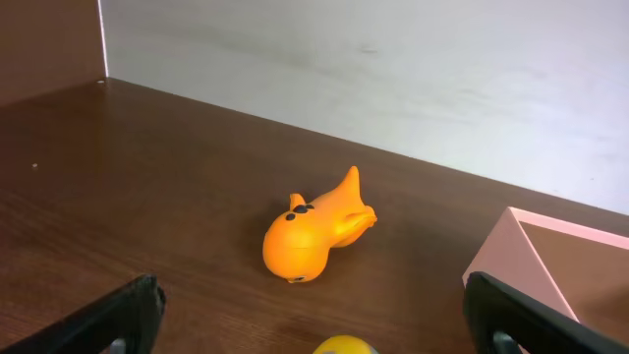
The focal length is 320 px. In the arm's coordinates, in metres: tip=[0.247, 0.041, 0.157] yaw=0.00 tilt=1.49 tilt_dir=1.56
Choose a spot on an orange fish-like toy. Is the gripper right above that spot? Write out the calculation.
Orange fish-like toy: pixel (314, 231)
Where the gripper would land: below the picture
Offset right in the picture ~ 0.022 m
Offset up in the picture ~ 0.157 m
Picture right, in the arm's axes = (cos(yaw), sin(yaw)) = (cos(0.00), sin(0.00)) = (1.000, 0.000)
Picture up, in the arm's axes = (-sin(yaw), cos(yaw)) = (0.000, 1.000)
Move = offset right * picture right + offset up * picture up = 0.022 * (1.000, 0.000) + 0.157 * (0.000, 1.000) = (0.022, 0.157) m
Target = tip + move = (0.247, 0.041) + (0.022, 0.157) = (0.269, 0.198) m
Distance to move = sqrt(0.022**2 + 0.157**2) = 0.159 m
Lined up (within 0.02 m)? 0.159 >= 0.02, so no
